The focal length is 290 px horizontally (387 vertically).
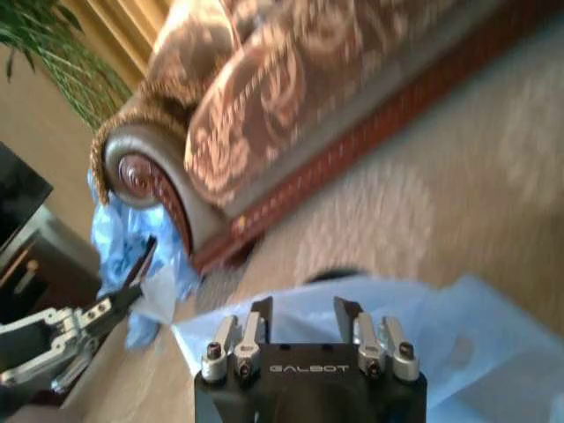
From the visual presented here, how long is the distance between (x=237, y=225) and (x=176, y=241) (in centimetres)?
46.0

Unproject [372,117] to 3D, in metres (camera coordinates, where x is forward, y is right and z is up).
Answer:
(0.820, 0.251, 0.214)

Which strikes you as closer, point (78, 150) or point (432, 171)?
point (432, 171)

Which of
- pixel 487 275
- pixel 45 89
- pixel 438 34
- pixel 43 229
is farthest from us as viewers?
pixel 45 89

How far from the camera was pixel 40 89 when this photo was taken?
7.294 ft

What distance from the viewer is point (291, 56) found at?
0.697m

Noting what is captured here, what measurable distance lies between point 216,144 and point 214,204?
0.239m

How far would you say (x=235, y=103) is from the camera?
77.8 cm

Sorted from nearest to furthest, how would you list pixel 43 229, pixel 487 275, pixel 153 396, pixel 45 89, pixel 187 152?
pixel 487 275 → pixel 187 152 → pixel 153 396 → pixel 43 229 → pixel 45 89

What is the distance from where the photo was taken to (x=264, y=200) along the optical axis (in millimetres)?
1000

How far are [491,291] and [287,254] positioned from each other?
2.033 feet

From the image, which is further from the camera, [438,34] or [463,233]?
[438,34]

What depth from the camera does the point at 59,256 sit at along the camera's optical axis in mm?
2003

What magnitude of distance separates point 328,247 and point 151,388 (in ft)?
2.886

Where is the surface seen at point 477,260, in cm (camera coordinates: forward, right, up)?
(58.0, 39.2, -6.6)

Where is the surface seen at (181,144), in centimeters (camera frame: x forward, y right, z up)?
(95.1, -34.5, 18.0)

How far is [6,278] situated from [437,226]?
7.609 ft

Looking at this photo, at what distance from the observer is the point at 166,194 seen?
1.007 metres

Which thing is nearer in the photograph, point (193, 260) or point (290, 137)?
point (290, 137)

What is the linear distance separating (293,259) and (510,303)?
0.615 m

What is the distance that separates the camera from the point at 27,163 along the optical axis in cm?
196.8

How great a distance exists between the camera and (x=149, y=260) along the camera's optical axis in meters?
1.531

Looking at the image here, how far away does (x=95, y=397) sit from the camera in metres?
1.499
